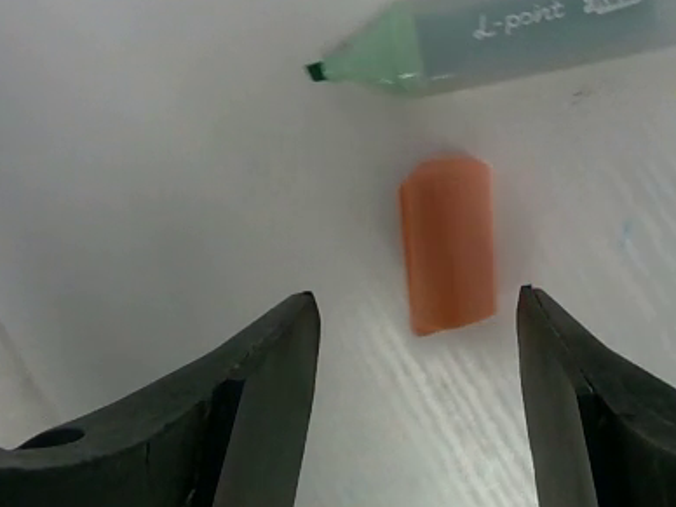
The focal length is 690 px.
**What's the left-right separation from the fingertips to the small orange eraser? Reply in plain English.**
Roughly 0.3 inches to the right for the small orange eraser.

